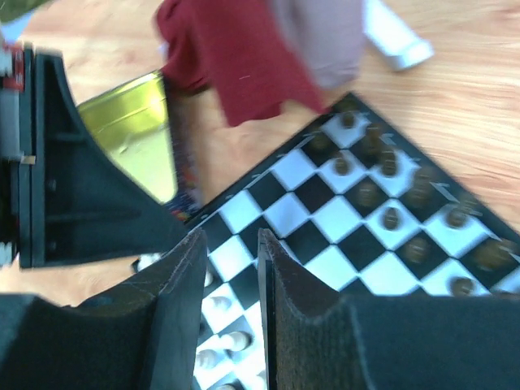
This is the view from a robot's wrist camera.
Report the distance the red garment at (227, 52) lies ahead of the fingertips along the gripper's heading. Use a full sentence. Along where the gripper points, the separation between its tips and the red garment is 12.5 cm.
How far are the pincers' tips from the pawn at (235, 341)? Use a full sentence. The separation between the fingertips and the pawn at (235, 341) measures 17.5 cm.
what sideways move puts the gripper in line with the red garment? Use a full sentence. The off-center distance of the red garment from the gripper centerline is 0.5 cm left.
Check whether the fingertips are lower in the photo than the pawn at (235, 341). No.
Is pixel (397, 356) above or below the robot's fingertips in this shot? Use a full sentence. In the shot, pixel (397, 356) is below the robot's fingertips.
